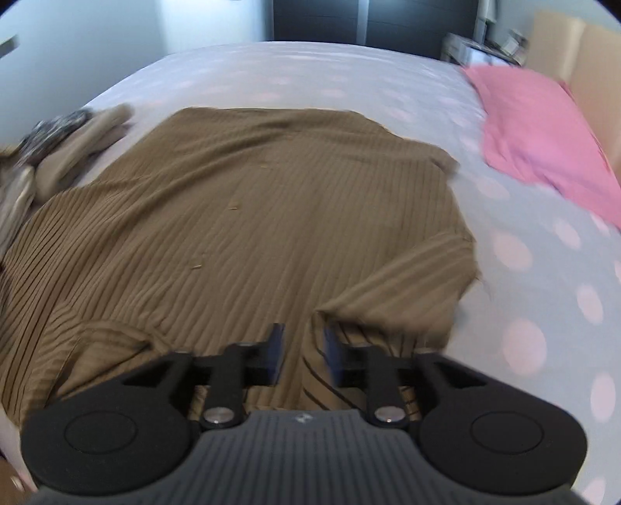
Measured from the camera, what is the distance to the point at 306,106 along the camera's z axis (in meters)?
0.63

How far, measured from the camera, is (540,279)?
33.3 centimetres

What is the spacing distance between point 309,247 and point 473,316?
21.7 centimetres

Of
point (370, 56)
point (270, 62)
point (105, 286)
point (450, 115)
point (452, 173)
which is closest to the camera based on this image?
point (105, 286)

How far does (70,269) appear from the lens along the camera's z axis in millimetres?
302

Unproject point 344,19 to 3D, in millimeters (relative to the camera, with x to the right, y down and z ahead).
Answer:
(285, -1827, 1603)

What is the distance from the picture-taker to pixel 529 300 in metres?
0.31

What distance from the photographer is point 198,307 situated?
29.1cm

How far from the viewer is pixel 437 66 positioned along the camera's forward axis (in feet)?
3.48

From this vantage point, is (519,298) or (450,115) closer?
(519,298)

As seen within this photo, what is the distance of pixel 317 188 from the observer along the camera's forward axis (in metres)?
0.42

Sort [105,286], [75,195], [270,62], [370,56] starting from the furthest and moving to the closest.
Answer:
[370,56]
[270,62]
[75,195]
[105,286]

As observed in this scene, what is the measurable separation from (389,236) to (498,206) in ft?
0.84

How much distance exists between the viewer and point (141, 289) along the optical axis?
30.6 centimetres

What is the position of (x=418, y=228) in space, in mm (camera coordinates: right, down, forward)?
(148, -45, 365)

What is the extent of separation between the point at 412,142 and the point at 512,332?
38.3 centimetres

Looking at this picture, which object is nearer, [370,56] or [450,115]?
[450,115]

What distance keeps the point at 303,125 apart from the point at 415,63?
98.5 cm

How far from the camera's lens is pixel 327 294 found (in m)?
0.31

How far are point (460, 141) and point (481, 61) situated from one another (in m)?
1.12

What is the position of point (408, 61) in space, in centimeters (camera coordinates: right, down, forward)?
(47.4, -93.5, 105.4)

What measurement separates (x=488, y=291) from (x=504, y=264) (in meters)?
0.07

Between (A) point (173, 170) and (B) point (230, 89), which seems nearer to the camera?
(A) point (173, 170)
